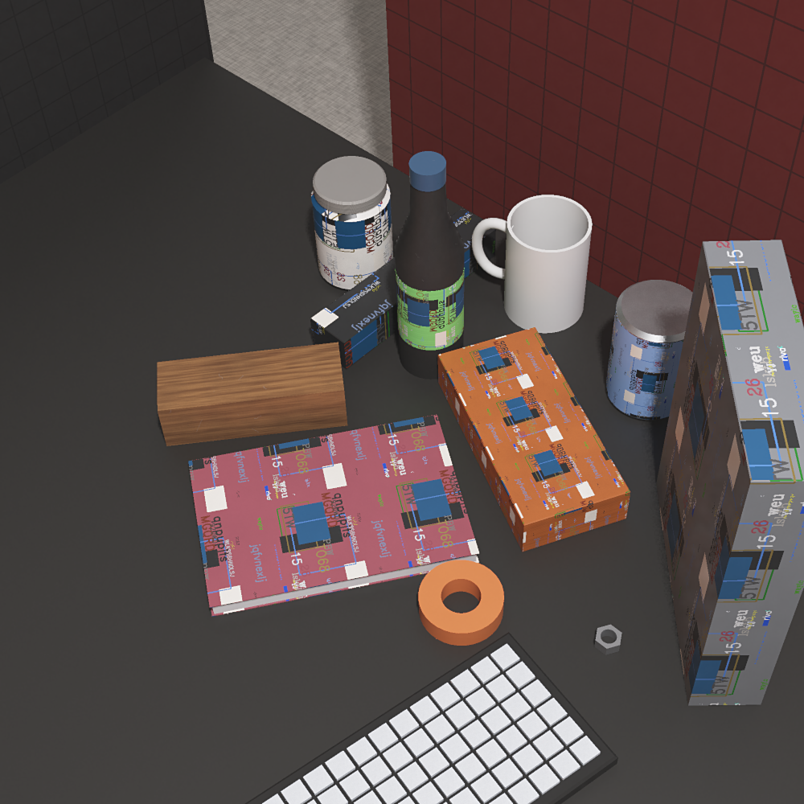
Ranking the box at x=736, y=473 and the block at x=251, y=394 by depth, the farther comes out as the block.
The mug at x=537, y=273 has a depth from the camera of 48.2 in.
From the camera's viewpoint, the closer of the point at x=602, y=317 and the point at x=392, y=555 is the point at x=392, y=555.
From where the picture was taken, the bottle at x=428, y=272 is about 45.0 in away.
